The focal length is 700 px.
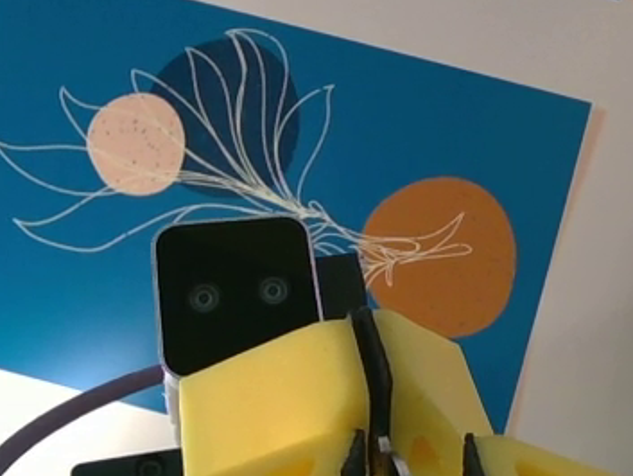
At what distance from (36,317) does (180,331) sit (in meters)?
0.621

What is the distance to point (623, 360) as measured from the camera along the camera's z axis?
26.73 inches

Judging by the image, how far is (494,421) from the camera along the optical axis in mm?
700

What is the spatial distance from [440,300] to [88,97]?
41.2 cm

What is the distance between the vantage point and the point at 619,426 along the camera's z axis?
0.682 m

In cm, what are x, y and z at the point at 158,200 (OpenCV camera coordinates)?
(-15.7, -3.9, 73.5)

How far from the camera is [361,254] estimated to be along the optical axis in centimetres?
71.0

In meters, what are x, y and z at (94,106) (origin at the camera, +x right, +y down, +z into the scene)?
(-0.223, -0.134, 0.740)

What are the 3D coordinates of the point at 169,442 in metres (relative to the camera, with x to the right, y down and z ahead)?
(-0.146, 0.207, 0.742)

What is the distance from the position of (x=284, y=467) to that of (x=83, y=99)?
0.718 metres

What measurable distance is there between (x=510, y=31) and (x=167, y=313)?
59.3 centimetres

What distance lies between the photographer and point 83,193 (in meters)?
0.744

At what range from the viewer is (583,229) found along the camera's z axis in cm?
68.0

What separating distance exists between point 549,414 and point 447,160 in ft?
0.904

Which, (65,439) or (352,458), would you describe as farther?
(65,439)

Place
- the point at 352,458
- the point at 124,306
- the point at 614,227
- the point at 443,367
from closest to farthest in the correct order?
1. the point at 352,458
2. the point at 443,367
3. the point at 614,227
4. the point at 124,306

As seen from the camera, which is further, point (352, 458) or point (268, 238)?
point (268, 238)

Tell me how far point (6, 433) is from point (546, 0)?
0.704 metres

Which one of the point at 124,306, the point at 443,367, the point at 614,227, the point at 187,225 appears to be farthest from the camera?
the point at 124,306

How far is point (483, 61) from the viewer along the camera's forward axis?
688 mm

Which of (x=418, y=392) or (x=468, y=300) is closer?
(x=418, y=392)

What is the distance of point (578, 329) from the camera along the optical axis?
0.684 metres

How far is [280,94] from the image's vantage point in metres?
0.715
